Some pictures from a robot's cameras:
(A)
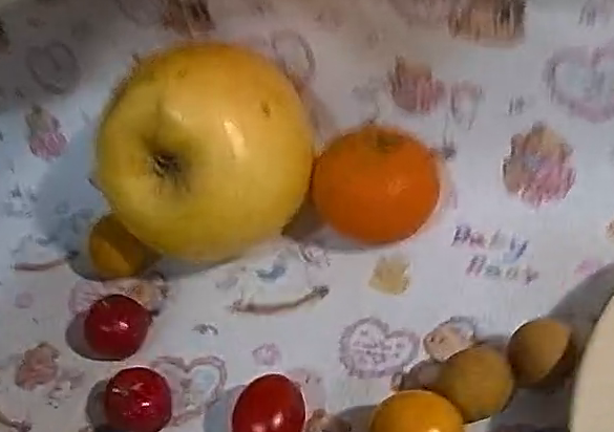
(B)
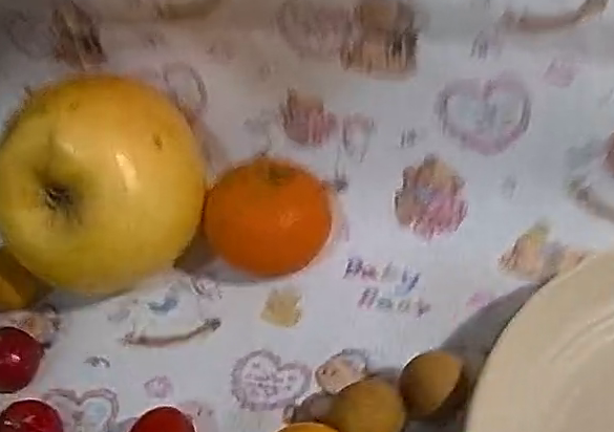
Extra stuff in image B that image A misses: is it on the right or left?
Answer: right
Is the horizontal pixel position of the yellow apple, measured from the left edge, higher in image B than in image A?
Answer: no
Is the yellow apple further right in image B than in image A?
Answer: no
